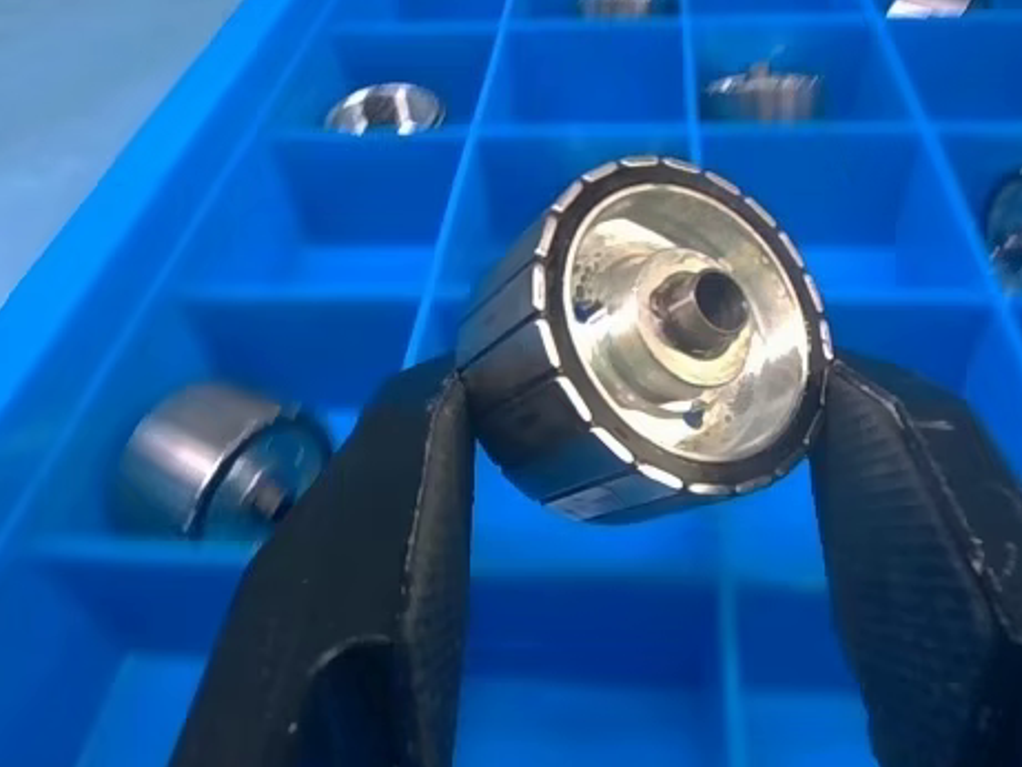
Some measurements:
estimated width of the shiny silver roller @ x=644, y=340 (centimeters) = 4
